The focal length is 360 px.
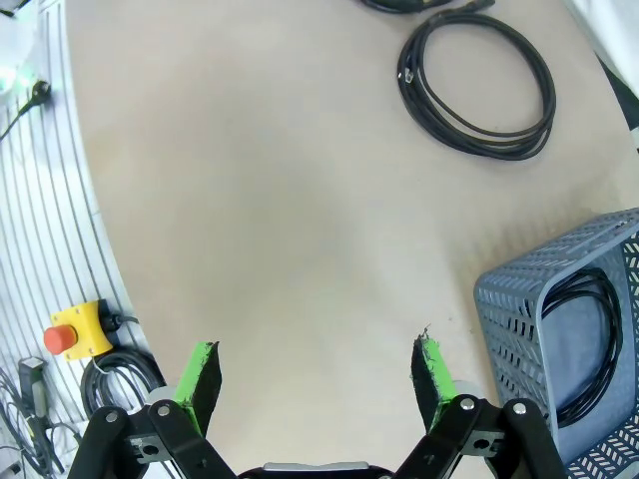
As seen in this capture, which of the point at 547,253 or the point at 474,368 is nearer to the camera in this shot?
the point at 547,253

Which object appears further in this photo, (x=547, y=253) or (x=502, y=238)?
(x=502, y=238)

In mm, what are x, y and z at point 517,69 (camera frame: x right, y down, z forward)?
(208, -187, 307)

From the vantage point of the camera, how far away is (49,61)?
457 millimetres

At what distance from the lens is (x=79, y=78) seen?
0.314m

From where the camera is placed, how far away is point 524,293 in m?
0.209

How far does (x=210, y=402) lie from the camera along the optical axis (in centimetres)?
13.1

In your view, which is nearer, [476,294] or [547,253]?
[547,253]

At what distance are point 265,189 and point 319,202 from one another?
0.050 meters

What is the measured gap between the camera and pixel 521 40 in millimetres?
290

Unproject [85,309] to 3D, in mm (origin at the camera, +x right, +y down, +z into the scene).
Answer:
(-319, 85, 415)

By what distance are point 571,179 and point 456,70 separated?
16.4 centimetres

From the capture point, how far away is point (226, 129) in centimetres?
31.3

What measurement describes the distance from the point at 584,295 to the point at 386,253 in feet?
0.709

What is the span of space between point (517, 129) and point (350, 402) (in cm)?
31.2

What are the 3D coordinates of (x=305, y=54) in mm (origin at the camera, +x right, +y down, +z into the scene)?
(-14, -183, 311)

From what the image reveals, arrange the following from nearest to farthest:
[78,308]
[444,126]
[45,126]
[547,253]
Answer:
[547,253] < [444,126] < [78,308] < [45,126]

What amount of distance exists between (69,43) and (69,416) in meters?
0.583

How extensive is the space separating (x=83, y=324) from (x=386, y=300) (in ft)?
1.301

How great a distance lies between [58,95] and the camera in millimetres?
461

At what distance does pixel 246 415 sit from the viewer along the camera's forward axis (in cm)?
31.9

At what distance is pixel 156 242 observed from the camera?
1.040 feet

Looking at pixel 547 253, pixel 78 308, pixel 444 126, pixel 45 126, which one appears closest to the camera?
pixel 547 253
